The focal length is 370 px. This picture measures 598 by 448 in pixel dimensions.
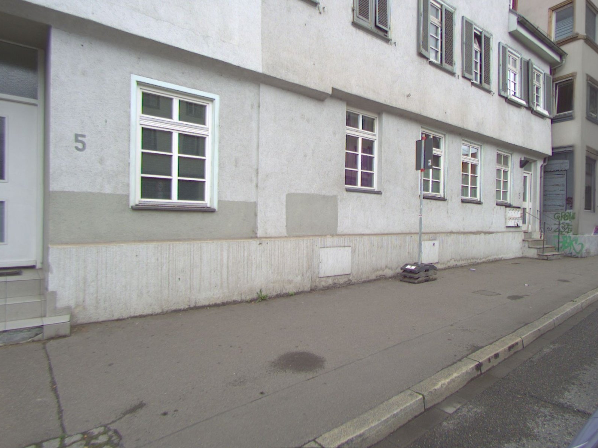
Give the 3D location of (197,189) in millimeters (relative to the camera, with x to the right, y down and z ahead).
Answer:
(-1518, -501, 5622)

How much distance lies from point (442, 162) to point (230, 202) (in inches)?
245

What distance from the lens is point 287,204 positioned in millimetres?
6388

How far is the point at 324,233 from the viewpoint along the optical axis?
690cm

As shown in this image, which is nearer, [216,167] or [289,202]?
[216,167]

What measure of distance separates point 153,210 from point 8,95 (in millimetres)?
2247

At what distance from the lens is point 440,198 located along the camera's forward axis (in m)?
9.34

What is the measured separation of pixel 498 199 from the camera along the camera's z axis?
11222 mm

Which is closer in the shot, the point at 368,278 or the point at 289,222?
the point at 289,222

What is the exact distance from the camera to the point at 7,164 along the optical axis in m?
4.90

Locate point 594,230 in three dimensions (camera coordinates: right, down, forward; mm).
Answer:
(10655, 241, 12900)

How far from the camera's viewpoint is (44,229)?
4.73 metres

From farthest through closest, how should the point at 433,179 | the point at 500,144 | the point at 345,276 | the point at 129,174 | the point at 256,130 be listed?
the point at 500,144, the point at 433,179, the point at 345,276, the point at 256,130, the point at 129,174

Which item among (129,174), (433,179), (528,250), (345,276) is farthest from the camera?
(528,250)

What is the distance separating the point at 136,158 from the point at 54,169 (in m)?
0.94

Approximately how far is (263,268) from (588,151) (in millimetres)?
13090

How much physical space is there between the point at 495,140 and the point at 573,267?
406cm

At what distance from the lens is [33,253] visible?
5.13m

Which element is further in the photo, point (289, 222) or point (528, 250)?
point (528, 250)

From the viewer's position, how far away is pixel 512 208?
11659 mm

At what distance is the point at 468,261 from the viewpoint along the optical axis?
1000cm

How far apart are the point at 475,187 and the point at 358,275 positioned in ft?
18.2

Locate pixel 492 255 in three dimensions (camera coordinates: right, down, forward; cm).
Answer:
(579, 91, 1086)
